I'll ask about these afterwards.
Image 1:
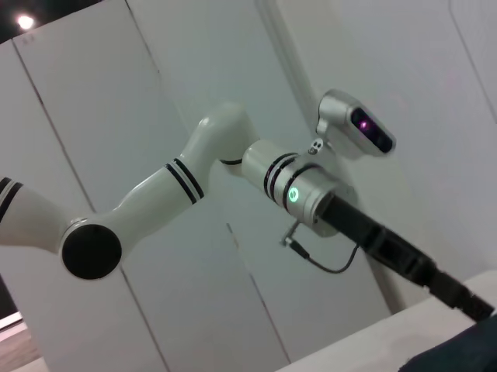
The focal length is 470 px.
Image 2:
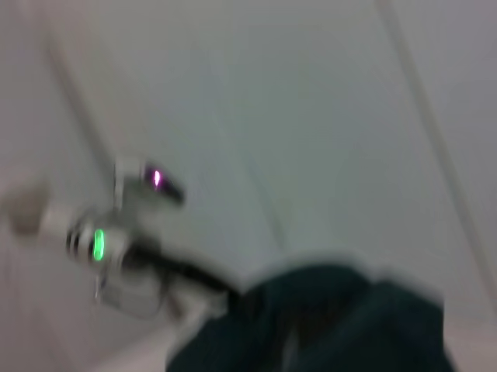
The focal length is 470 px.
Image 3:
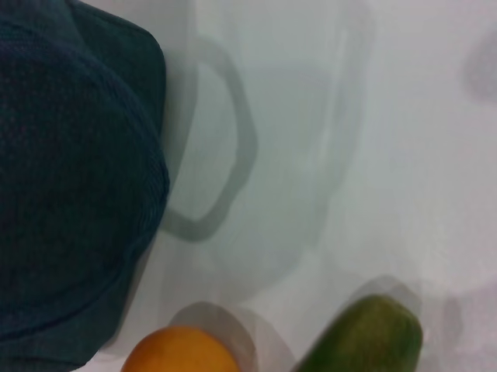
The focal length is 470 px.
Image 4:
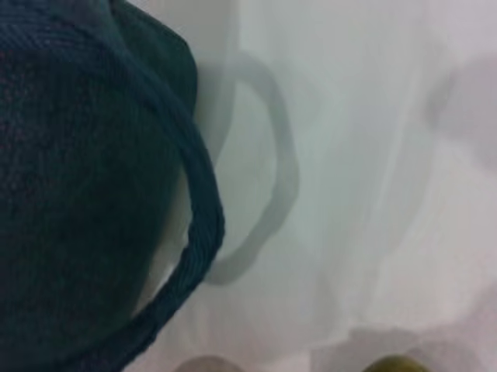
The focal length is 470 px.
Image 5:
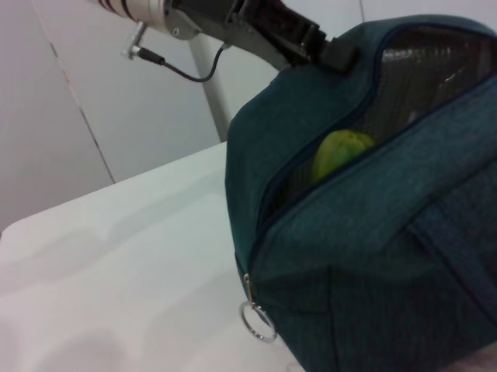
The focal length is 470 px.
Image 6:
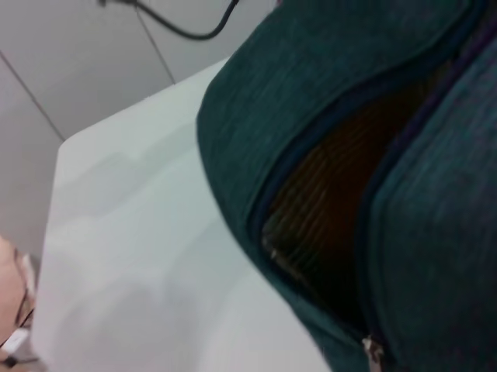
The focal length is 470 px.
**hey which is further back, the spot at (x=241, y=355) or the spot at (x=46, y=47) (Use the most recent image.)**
The spot at (x=46, y=47), I'd say.

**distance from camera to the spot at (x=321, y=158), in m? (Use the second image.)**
The camera is 0.64 meters from the spot at (x=321, y=158).

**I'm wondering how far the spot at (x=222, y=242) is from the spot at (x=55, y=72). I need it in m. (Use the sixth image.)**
They're about 1.25 meters apart.

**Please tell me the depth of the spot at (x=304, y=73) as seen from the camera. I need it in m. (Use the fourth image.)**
Close to 0.26 meters.

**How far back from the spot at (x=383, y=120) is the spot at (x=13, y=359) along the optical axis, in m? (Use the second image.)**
1.04 meters.

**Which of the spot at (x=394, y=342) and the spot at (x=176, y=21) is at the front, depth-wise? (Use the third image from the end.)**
It looks like the spot at (x=394, y=342) is nearer.

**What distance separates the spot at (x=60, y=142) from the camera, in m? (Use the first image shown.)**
1.66 meters, roughly.

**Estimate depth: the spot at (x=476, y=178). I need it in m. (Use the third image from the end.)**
It's 0.21 meters away.

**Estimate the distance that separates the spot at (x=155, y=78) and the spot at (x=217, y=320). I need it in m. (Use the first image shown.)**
My estimate is 0.87 meters.

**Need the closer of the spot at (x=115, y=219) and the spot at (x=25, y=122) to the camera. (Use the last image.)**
The spot at (x=115, y=219) is closest.

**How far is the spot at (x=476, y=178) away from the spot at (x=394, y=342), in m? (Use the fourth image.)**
0.08 meters

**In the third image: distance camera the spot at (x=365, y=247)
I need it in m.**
0.24 meters or so.

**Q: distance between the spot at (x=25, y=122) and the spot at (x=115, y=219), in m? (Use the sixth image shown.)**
Somewhere around 1.16 meters.

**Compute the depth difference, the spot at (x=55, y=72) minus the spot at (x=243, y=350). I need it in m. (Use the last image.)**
The spot at (x=55, y=72) is 1.13 meters farther back.

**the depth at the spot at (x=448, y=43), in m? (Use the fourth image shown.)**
0.23 meters.

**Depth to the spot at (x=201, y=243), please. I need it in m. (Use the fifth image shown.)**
About 0.54 meters from the camera.

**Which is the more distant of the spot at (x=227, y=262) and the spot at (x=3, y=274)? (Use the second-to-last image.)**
The spot at (x=3, y=274) is deeper.

